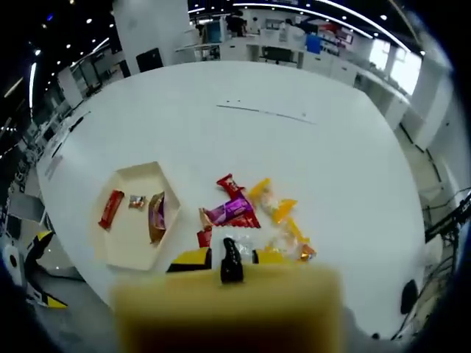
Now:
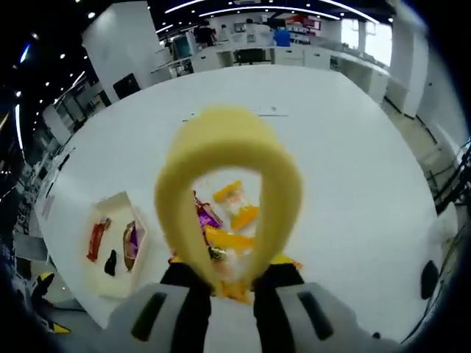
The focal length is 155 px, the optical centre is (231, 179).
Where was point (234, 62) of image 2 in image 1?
[260, 57]
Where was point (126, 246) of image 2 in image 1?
[153, 216]
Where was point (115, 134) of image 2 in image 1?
[139, 105]
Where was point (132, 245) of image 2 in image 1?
[159, 216]
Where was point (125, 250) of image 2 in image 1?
[152, 220]
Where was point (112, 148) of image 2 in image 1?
[137, 117]
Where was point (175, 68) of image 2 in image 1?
[200, 51]
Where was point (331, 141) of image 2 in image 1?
[348, 155]
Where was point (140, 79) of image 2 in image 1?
[164, 56]
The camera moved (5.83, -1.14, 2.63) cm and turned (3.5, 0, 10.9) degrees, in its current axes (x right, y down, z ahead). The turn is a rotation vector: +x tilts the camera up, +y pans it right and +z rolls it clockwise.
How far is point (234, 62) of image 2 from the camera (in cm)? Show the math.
Match in image 1: (260, 57)
Lens distortion: too large to triangulate
Estimated depth ≈ 234.8 cm
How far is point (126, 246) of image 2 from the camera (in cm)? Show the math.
Match in image 1: (153, 216)
Lens distortion: too large to triangulate
Estimated depth ≈ 18.6 cm
